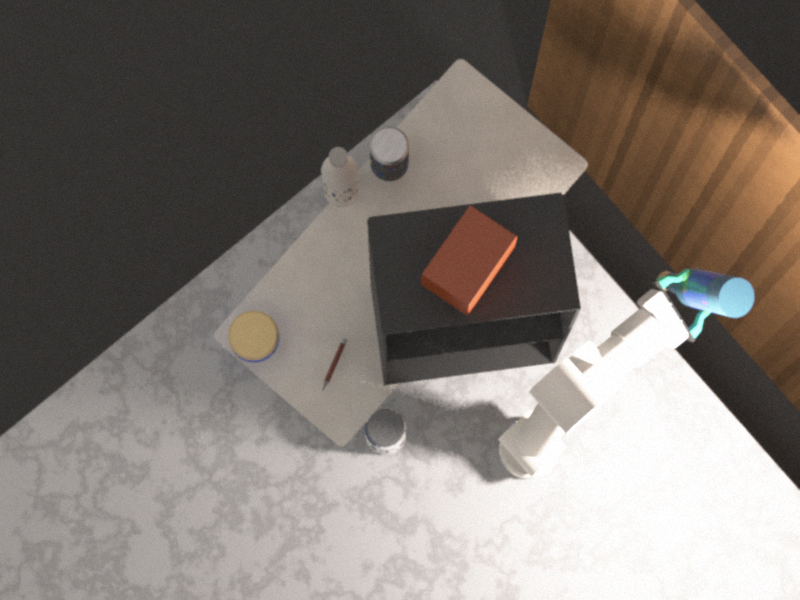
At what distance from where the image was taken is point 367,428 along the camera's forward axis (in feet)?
11.202

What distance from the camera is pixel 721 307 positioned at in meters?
3.129

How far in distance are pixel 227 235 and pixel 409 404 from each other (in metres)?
1.025

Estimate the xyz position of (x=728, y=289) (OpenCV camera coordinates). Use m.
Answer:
(0.492, -0.016, 3.130)

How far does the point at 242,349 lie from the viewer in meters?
3.508

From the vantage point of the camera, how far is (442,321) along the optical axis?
9.996 feet

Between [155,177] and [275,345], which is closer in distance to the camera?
[275,345]

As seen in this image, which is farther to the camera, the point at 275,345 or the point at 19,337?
the point at 19,337

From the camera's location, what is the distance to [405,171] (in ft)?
11.762

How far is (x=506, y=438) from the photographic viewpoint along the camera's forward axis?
3.405 m

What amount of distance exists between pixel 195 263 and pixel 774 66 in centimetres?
131.3

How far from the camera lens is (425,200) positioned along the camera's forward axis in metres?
3.594

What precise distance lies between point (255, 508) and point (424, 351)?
43.9 cm

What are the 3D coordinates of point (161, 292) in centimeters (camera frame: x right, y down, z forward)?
(-50.3, -1.6, 440.4)

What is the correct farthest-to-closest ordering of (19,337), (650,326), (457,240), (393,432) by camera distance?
(19,337) → (393,432) → (650,326) → (457,240)

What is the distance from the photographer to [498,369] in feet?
11.591

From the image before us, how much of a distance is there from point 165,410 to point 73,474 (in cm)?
18.7
